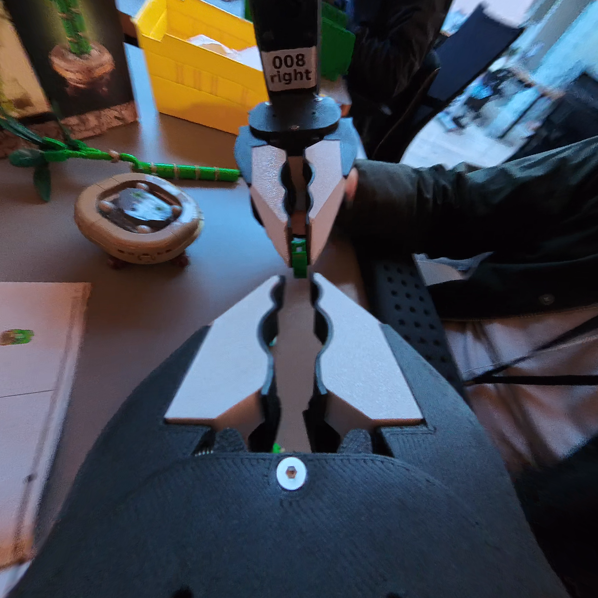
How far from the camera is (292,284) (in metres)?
0.31

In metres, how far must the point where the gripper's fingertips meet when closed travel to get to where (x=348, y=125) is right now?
0.13

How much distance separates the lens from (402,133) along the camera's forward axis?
1.02 meters

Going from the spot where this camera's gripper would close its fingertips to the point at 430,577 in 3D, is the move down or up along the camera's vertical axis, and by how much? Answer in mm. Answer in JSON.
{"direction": "down", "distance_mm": 57}

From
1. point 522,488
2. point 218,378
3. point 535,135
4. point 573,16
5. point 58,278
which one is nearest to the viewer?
point 218,378

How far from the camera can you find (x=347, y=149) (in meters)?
0.18

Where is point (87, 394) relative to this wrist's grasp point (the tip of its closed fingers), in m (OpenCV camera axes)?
(-0.161, 0.087, 0.039)

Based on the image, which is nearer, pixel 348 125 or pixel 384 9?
pixel 348 125

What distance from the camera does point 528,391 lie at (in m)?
0.30

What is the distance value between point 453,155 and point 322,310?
389.4 centimetres

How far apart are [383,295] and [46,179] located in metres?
0.39

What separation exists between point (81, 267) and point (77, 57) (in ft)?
0.78

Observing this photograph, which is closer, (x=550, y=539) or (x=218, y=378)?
(x=218, y=378)

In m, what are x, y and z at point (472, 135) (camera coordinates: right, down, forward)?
(2.617, -2.453, 3.775)

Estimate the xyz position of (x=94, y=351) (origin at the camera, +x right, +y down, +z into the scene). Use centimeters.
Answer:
(-17.0, 4.3, 20.8)

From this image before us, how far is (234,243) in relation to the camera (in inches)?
12.39

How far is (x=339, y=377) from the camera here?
0.244 ft

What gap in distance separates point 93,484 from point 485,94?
5.06 meters

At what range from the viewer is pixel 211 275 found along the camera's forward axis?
28.1 centimetres

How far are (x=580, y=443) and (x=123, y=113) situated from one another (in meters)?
0.67

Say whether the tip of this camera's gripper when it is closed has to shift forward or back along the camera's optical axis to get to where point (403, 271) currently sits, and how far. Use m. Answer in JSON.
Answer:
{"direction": "forward", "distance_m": 0.209}

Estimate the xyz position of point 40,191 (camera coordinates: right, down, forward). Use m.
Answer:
(-0.263, -0.109, 0.255)

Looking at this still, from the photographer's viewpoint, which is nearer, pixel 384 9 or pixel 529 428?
pixel 529 428

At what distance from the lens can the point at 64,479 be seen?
16.6 centimetres

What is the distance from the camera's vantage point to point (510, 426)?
31.1 centimetres

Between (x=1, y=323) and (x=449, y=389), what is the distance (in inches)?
11.93

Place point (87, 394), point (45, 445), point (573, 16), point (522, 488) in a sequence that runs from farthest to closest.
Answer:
point (573, 16) > point (522, 488) > point (87, 394) > point (45, 445)
